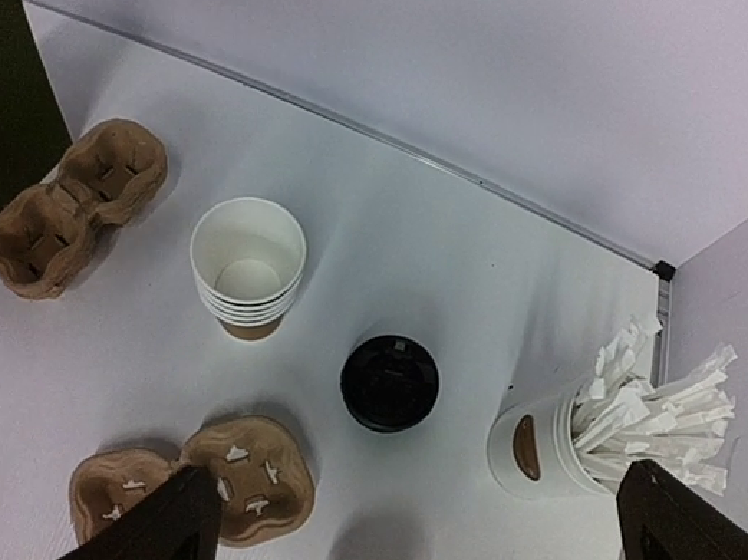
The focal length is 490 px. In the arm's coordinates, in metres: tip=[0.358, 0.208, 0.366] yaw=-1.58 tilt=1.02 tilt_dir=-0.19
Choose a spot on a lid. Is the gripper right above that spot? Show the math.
Lid: at (389, 382)
Where the gripper would land: (311, 503)
Error right in the image ≈ 0.066 m
Error up in the image ≈ 0.112 m
Image right, in the arm's axes = (cos(yaw), sin(yaw)) = (cos(-1.58), sin(-1.58)) = (-0.009, -1.000)
Image up, in the arm's axes = (-sin(yaw), cos(yaw)) = (1.000, -0.009)
Move = error right × image right + error up × image up = 0.066 × (-0.009, -1.000) + 0.112 × (1.000, -0.009) = (0.111, -0.067) m
New position = tip + move = (0.358, 0.208) + (0.111, -0.067) = (0.469, 0.141) m
Length of the move = √(0.111² + (-0.067)²) = 0.130 m
Lined up (within 0.02 m)? 0.130 ≥ 0.02, so no
